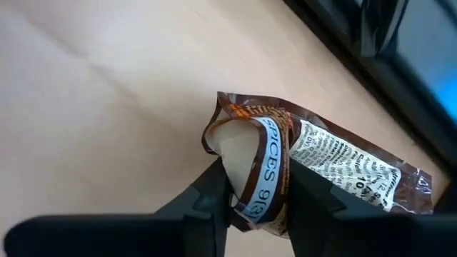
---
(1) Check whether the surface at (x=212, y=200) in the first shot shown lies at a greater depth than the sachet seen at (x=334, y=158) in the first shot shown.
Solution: No.
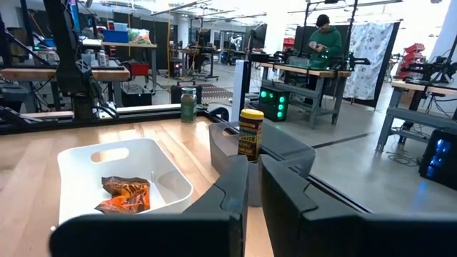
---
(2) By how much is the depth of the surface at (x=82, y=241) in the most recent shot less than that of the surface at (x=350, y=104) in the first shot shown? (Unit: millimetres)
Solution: 121 millimetres.
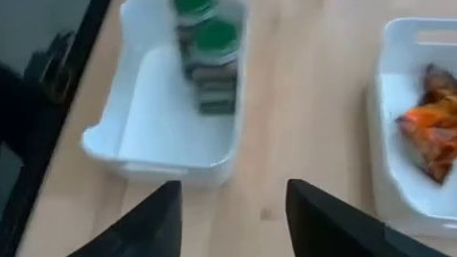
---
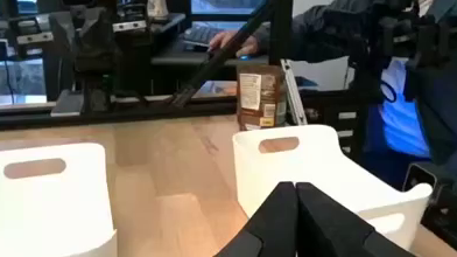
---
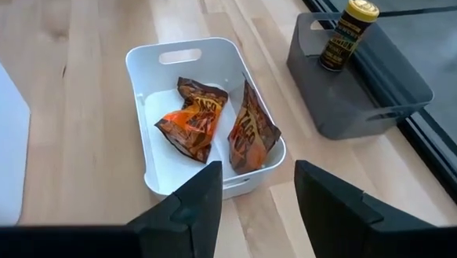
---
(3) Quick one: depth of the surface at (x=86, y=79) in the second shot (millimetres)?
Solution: Roughly 617 millimetres.
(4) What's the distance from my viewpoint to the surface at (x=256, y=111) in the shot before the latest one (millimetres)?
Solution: Roughly 678 millimetres.
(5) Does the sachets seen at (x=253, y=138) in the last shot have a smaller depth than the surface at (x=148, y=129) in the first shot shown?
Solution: No.
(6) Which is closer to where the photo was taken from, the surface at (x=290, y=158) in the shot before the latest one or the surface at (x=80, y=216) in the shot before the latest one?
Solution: The surface at (x=80, y=216) in the shot before the latest one.
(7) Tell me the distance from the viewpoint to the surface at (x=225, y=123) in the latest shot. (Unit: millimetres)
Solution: Roughly 363 millimetres.
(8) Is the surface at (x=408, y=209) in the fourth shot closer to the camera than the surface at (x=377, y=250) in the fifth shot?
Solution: No.
